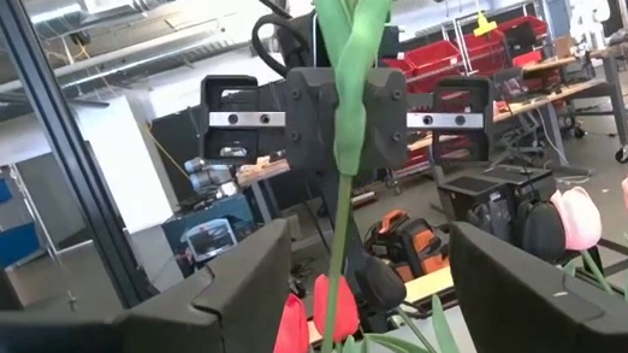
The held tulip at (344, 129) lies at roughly 0.16 m from the camera.
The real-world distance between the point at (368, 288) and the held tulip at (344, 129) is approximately 0.19 m.
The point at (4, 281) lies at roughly 2.68 m from the camera.
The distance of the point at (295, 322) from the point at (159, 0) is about 4.03 m.
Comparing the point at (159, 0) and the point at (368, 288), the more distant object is the point at (159, 0).
